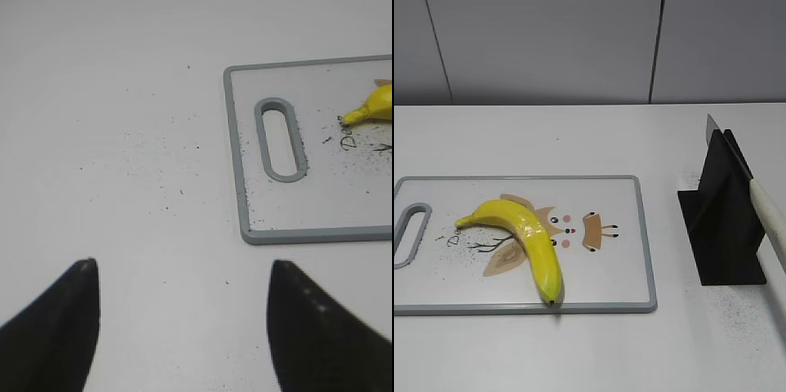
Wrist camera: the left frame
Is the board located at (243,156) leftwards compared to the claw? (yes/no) no
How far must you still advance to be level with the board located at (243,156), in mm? 304
